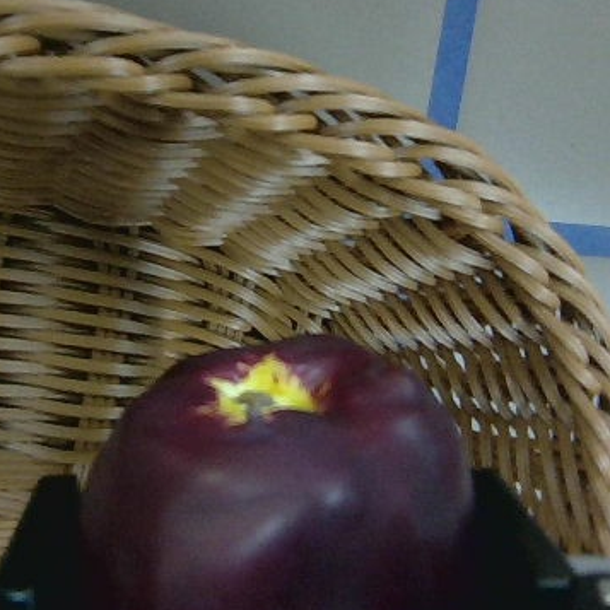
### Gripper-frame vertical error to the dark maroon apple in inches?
up: 0.9 inches

